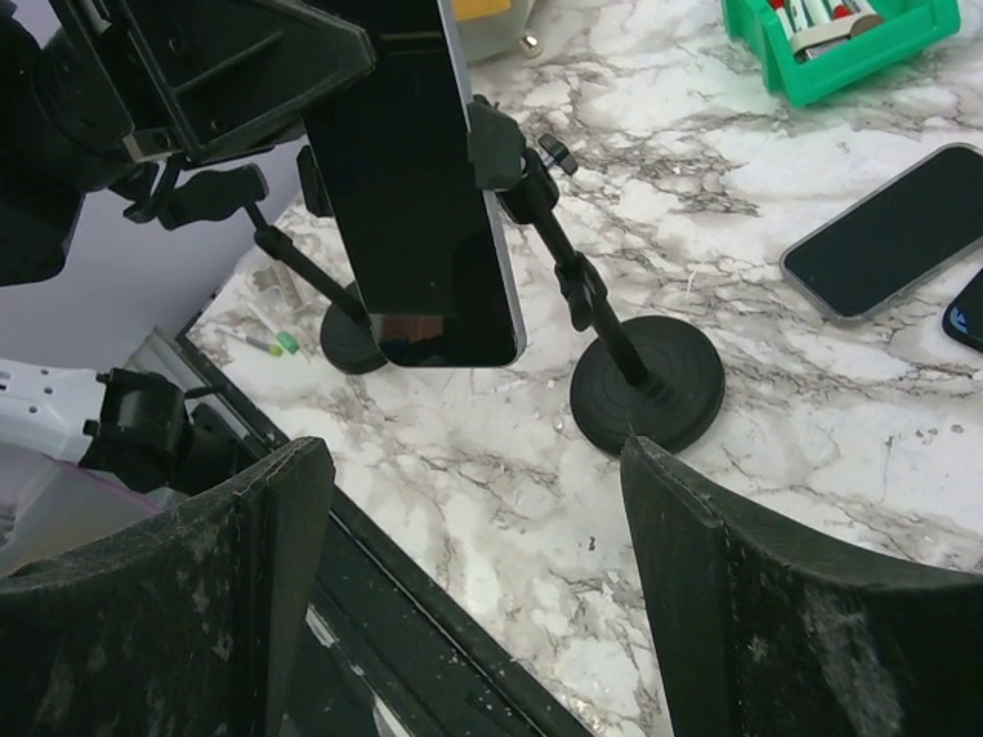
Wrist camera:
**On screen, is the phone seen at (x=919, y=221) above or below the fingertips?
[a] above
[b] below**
[a] above

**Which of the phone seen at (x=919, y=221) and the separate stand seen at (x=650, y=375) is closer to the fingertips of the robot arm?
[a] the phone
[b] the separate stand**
[b] the separate stand

